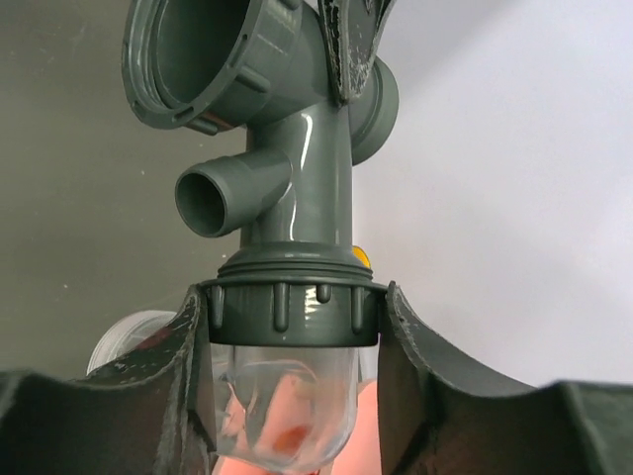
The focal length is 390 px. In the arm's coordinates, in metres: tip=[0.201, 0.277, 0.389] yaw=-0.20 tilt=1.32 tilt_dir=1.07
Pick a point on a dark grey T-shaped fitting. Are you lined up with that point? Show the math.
Dark grey T-shaped fitting: at (293, 203)
Spot straight below the gripper: (23, 334)
Gap right in the picture ≈ -0.024 m, ignoring height (the point only appears right of the landing spot because of the viewpoint)
Gap up in the picture ≈ 0.026 m
Picture right, in the arm's axes = (cos(yaw), sin(yaw)) = (cos(-0.20), sin(-0.20)) = (0.980, -0.199)
Picture up, in the arm's axes = (-sin(yaw), cos(yaw)) = (0.199, 0.980)
Move = gap right × picture right + gap up × picture up = -0.024 × (0.980, -0.199) + 0.026 × (0.199, 0.980) = (-0.018, 0.030) m
New position = tip + move = (0.201, 0.277) + (-0.018, 0.030) = (0.183, 0.307) m
Length of the move = √((-0.018)² + 0.030²) = 0.035 m
Lined up (within 0.02 m)? 0.035 ≥ 0.02, so no
